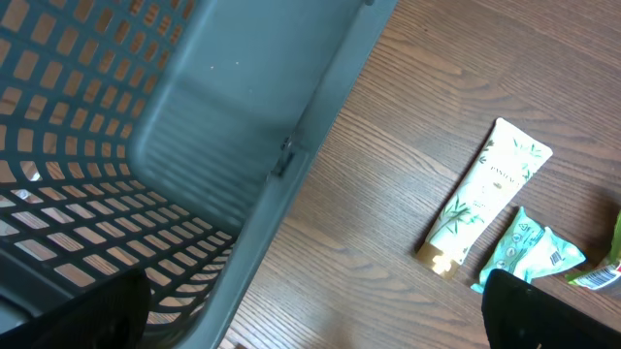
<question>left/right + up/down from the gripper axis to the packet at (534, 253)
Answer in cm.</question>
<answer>right: 26.1 cm, down: 17.1 cm</answer>
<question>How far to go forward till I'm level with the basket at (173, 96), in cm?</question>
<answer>39.7 cm</answer>
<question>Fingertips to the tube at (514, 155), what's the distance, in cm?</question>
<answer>39.4 cm</answer>
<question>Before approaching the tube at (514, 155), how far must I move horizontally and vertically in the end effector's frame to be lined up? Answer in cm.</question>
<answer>right: 25.3 cm, down: 7.7 cm</answer>
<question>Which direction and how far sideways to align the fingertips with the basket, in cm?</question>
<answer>left: 20.6 cm</answer>
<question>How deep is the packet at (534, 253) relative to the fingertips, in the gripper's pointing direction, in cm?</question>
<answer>21.9 cm</answer>
